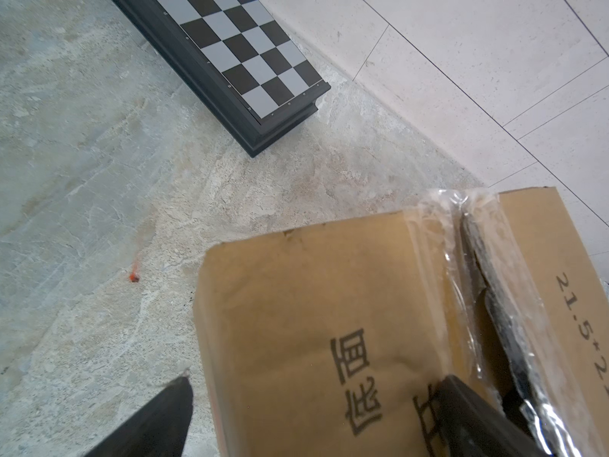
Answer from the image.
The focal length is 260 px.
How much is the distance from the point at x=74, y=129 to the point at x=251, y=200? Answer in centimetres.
15.6 cm
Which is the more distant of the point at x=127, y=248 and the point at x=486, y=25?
The point at x=486, y=25
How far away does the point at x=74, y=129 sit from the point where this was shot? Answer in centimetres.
23.0 cm
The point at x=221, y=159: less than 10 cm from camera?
No
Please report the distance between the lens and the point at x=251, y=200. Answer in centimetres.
27.3 cm
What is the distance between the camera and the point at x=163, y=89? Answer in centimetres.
27.4 cm
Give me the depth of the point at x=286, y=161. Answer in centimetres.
30.5 cm
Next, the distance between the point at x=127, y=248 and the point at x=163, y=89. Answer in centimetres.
15.9 cm
